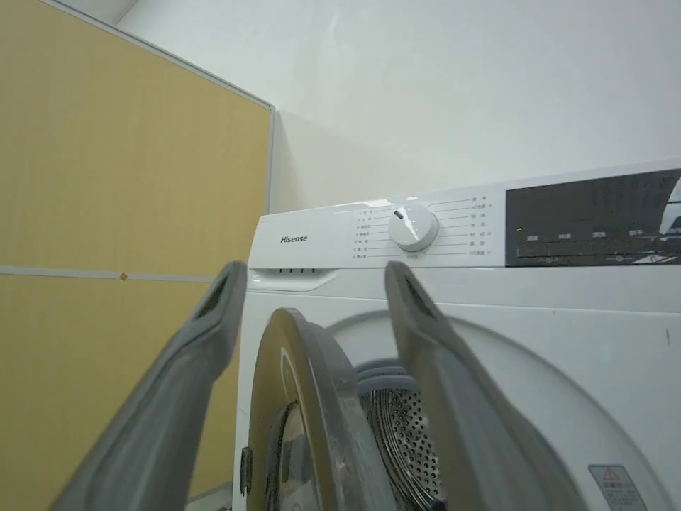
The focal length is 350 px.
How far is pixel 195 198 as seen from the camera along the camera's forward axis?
1.10m

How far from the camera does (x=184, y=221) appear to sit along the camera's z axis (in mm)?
1067

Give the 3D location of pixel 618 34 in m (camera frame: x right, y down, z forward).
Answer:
(0.595, -0.473, 0.753)

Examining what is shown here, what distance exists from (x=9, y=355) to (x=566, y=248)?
106.2 centimetres

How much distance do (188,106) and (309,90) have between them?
459 millimetres

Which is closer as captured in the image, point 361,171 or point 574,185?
point 574,185

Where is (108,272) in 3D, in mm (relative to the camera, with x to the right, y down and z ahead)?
(-627, 47, 881)

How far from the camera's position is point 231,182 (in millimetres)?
1218

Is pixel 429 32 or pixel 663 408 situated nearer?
pixel 663 408

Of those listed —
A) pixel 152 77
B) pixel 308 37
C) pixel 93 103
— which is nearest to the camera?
pixel 93 103

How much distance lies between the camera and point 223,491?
113.5cm

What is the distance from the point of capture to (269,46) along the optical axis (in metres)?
1.37

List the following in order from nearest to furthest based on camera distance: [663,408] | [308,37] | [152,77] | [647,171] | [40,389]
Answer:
[663,408] → [647,171] → [40,389] → [152,77] → [308,37]

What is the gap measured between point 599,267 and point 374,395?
28.8 centimetres

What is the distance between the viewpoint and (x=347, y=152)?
46.65 inches

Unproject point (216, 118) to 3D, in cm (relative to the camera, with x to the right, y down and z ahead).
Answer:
(-43.2, -47.5, 116.6)

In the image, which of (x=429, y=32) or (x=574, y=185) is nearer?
(x=574, y=185)

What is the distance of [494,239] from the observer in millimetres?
380

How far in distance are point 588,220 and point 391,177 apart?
783 millimetres

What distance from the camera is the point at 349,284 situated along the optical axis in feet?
1.57

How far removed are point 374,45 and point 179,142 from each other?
720mm

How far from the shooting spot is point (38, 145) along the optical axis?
75.5 centimetres

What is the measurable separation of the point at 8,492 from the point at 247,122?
4.182 feet
